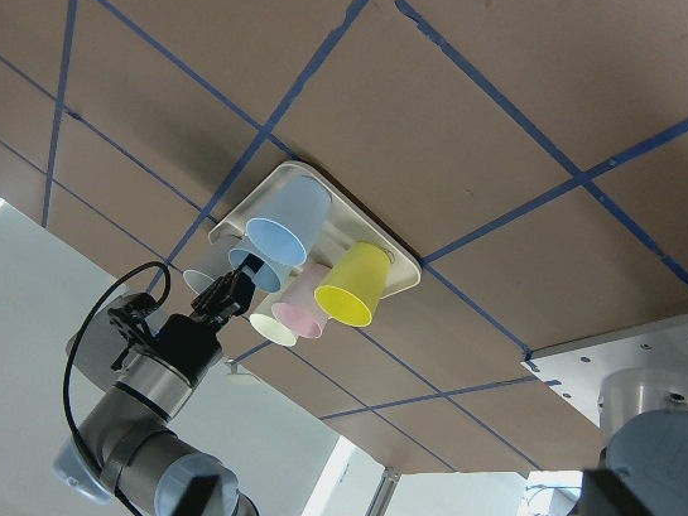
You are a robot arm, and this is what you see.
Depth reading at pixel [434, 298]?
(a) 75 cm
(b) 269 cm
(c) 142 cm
a
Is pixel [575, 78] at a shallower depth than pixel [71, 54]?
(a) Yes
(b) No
a
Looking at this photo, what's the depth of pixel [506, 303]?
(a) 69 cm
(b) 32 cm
a
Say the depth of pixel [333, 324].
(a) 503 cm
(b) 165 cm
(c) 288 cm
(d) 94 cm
d
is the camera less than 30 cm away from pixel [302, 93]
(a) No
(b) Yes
a
